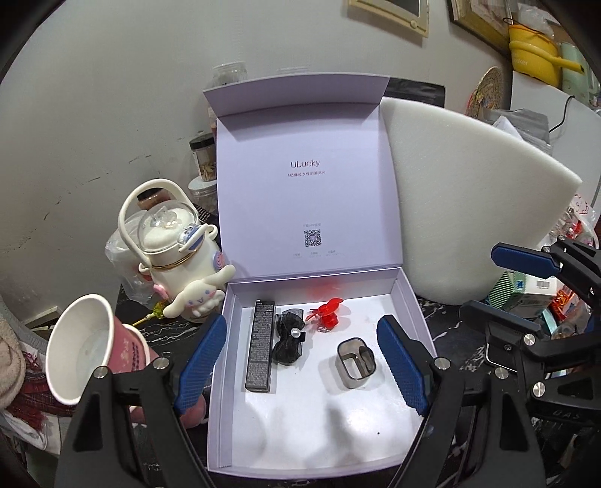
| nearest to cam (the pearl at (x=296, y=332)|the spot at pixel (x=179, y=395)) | the spot at pixel (x=179, y=395) |
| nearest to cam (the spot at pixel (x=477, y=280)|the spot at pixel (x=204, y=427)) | the spot at pixel (x=204, y=427) |
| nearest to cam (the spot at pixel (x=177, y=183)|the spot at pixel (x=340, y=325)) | the spot at pixel (x=340, y=325) |
